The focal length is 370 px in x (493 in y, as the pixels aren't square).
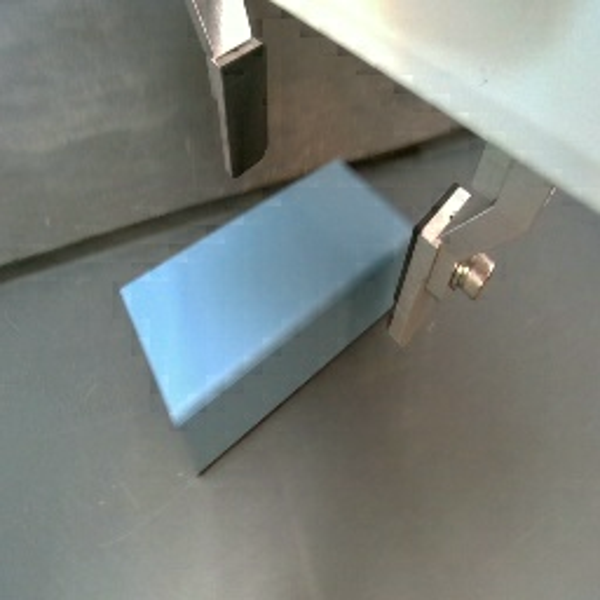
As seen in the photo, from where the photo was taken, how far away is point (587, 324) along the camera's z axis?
15.6cm

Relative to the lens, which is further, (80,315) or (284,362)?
(80,315)

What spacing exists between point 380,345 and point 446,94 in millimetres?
94

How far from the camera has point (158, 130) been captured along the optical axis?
0.597 feet

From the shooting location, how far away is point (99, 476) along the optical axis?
5.03 inches

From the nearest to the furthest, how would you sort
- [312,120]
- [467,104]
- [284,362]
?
[467,104], [284,362], [312,120]

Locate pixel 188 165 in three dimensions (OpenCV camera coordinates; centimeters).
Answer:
(-5.3, -5.3, 18.7)

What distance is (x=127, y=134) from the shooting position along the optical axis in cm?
17.9

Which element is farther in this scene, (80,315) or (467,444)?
(80,315)

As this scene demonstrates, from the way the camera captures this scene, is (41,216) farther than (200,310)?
Yes

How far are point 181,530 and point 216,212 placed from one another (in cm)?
12.1

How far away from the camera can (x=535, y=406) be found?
0.137 m

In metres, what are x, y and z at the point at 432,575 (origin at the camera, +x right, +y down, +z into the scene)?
(0.042, 0.062, 0.110)

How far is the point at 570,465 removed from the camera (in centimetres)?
12.6

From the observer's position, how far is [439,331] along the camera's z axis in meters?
0.156

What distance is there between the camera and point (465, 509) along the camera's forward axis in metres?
0.119

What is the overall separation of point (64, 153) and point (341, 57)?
0.479 feet

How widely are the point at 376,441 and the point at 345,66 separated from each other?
152mm

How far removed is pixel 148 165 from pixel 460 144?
0.600 feet

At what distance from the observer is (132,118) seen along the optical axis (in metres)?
0.179

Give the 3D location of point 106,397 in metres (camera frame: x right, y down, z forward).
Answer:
(-0.073, 0.028, 0.144)

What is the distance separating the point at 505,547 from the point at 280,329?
0.286ft

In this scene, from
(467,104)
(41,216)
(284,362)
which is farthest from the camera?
(41,216)
